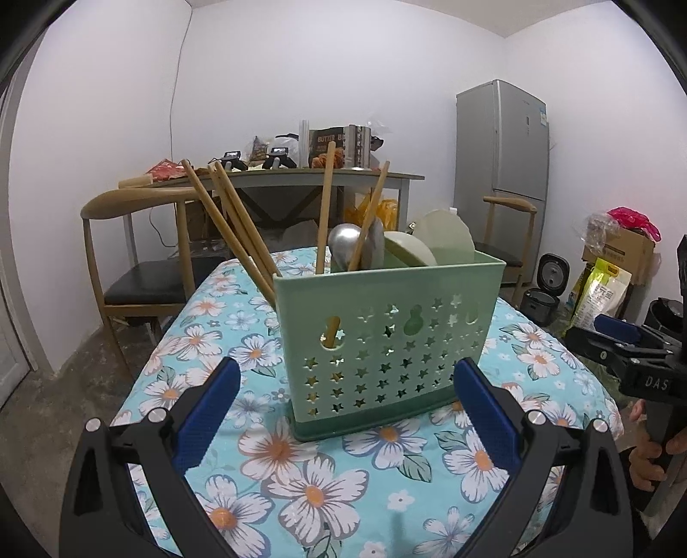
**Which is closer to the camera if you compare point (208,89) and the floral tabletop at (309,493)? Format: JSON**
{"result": "floral tabletop at (309,493)"}

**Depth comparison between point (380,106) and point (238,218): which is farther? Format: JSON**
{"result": "point (380,106)"}

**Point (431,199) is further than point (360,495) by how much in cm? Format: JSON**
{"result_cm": 204.0}

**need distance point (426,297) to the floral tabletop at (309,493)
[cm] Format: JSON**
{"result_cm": 16.4}

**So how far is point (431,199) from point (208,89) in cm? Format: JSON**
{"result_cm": 222.8}

